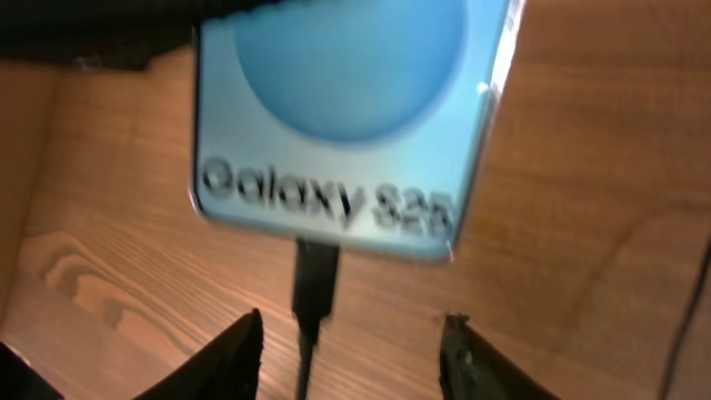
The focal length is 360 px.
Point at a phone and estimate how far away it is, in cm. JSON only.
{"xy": [349, 88], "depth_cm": 8.4}
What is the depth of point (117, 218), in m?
0.55
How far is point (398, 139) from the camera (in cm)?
8.4
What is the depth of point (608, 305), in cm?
27.1
